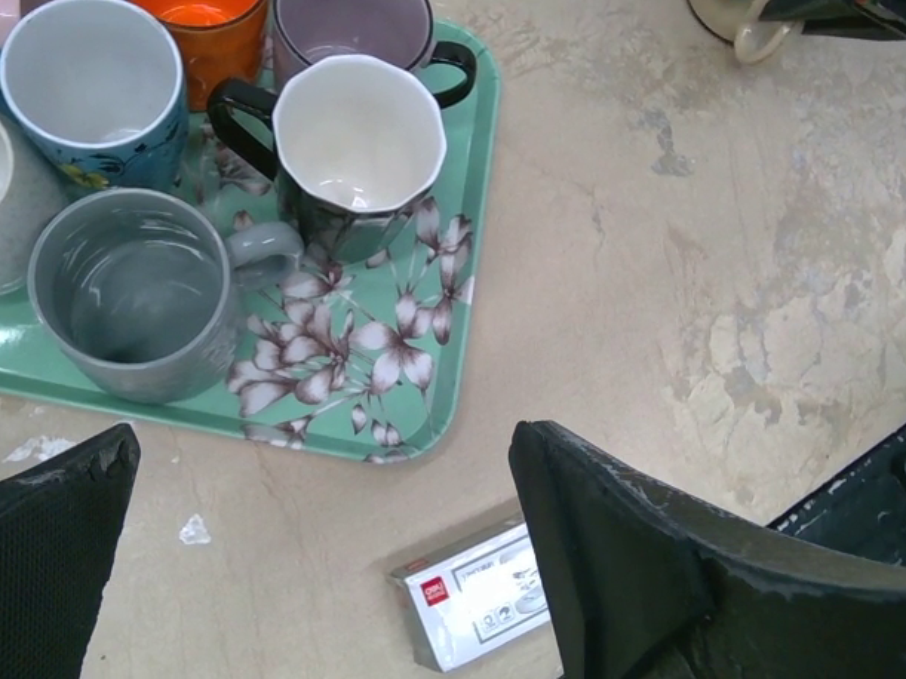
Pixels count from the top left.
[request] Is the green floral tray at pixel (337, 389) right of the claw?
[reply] no
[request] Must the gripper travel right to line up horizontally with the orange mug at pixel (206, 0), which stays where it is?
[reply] no
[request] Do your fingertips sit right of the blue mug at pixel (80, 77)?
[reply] yes
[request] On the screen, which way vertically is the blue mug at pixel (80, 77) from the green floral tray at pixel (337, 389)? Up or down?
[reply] up
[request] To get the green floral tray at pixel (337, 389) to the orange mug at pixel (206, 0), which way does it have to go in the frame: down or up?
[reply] up
